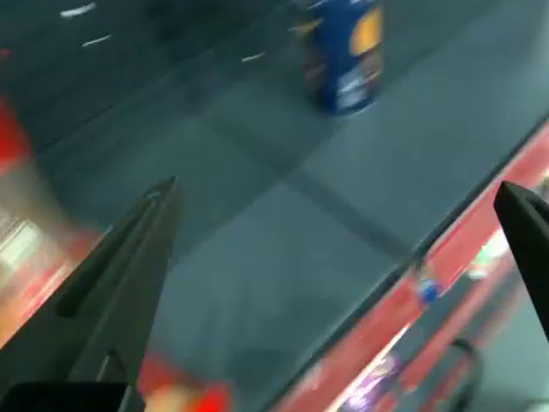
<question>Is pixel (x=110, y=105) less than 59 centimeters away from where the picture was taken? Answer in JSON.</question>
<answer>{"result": true}</answer>
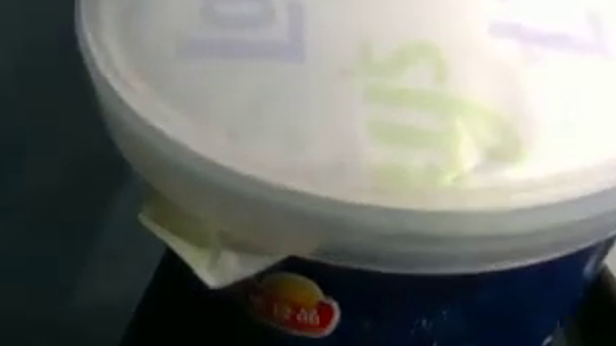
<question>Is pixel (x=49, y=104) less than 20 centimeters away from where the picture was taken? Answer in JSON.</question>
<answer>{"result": false}</answer>
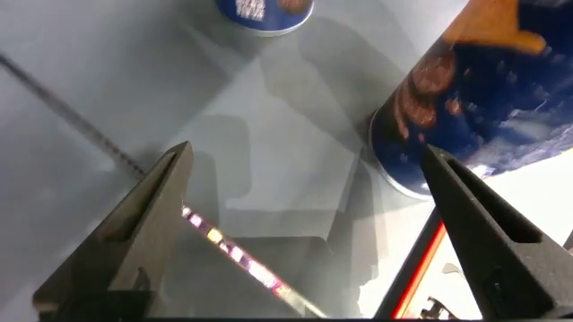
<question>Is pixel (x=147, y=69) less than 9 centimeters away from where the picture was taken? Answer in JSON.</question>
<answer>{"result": false}</answer>
